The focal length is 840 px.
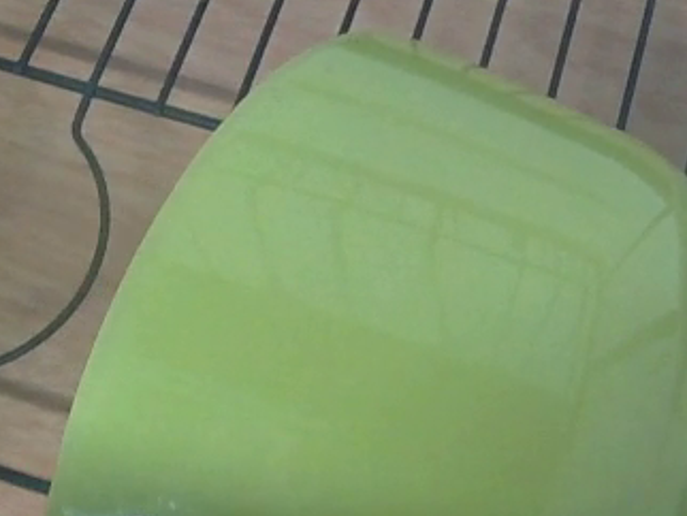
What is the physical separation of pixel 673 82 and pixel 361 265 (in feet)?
0.598

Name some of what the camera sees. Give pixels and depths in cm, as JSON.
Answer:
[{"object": "green bowl", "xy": [372, 446], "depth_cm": 6.8}]

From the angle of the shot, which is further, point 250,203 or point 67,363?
point 67,363

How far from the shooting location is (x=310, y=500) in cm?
6.7

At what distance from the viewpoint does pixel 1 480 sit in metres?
0.195

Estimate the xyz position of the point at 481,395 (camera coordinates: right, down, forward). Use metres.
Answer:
(0.012, 0.012, 0.070)

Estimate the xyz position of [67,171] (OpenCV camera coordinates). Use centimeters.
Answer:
(-7.2, -2.2, 22.2)

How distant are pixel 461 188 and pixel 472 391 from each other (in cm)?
2.0

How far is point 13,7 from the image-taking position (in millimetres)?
234

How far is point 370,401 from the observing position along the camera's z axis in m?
0.070

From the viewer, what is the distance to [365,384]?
7.0 cm

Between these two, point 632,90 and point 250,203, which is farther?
point 632,90

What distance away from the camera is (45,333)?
20.7 cm

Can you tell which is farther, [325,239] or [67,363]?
[67,363]

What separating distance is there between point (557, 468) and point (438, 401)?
0.011m

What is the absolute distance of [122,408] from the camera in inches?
2.73

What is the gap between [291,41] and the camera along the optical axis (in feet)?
0.766

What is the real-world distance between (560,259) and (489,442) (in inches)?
0.73
